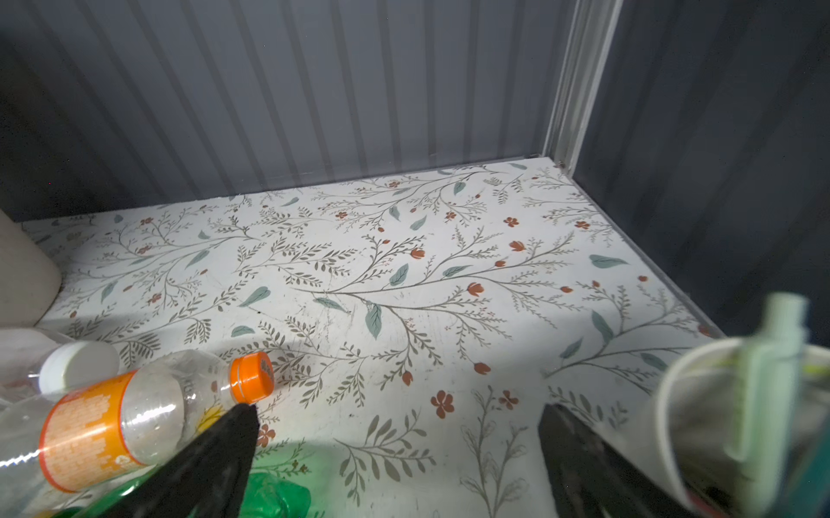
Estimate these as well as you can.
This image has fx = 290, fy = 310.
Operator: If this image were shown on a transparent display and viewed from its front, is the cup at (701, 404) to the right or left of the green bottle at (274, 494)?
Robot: Right.
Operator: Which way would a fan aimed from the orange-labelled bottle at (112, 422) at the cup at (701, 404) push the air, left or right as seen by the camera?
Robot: Right.
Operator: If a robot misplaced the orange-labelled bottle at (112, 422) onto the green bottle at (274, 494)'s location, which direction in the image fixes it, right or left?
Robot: Left.
